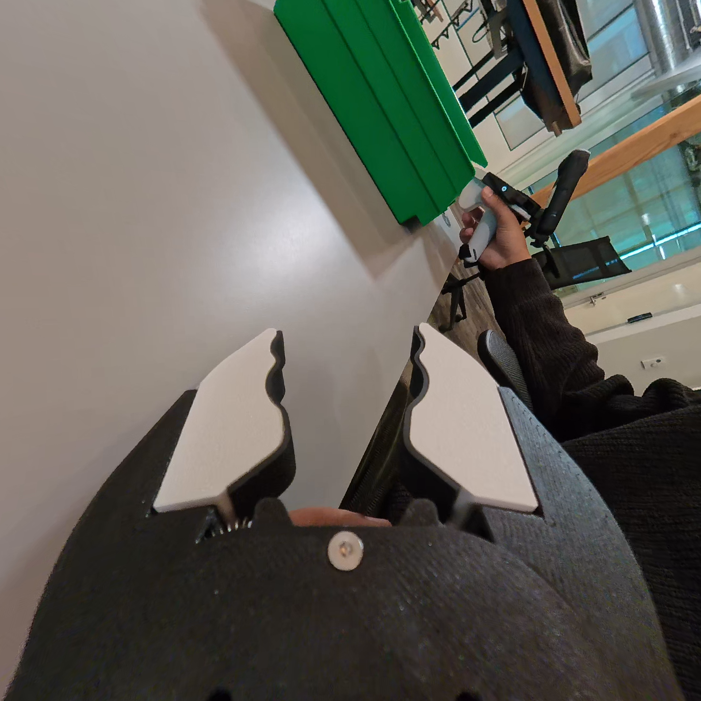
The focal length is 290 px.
Question: How much distance separates the camera from the table at x=133, y=227?
Options: 1.7 inches | 5.4 inches | 3.0 inches
Answer: 5.4 inches

Question: Distance of the spot at x=385, y=286 from the lens?
Options: 2.1 inches | 3.7 inches | 11.8 inches | 6.6 inches
Answer: 11.8 inches

Question: The table at x=133, y=227 is how far from the spot at x=666, y=216?
Options: 1150.6 inches | 545.5 inches | 258.6 inches
Answer: 258.6 inches

Question: In terms of distance to the camera, which is greater: the spot at x=174, y=356 or the spot at x=666, y=216?
Options: the spot at x=666, y=216 | the spot at x=174, y=356
Answer: the spot at x=666, y=216

Question: Need the camera-distance difference: the spot at x=644, y=187 minus the spot at x=23, y=495.
Options: 168.6 inches | 102.0 inches
Answer: 168.6 inches

Question: Let me know the depth of the spot at x=218, y=266.
Options: 9.9 inches | 6.5 inches
Answer: 6.5 inches

